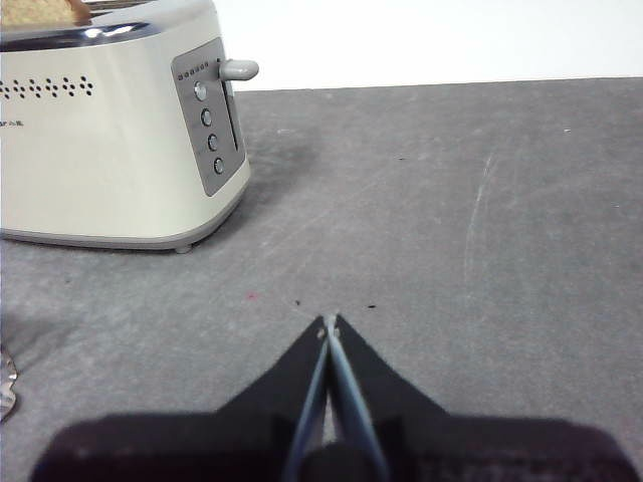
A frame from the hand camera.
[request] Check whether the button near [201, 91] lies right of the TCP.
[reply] no
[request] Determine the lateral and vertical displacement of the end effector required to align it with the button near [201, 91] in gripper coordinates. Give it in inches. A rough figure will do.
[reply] Left 4 inches, then up 2 inches.
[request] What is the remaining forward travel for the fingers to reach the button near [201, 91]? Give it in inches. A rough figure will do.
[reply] Roughly 10 inches.
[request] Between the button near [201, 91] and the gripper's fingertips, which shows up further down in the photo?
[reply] The gripper's fingertips.
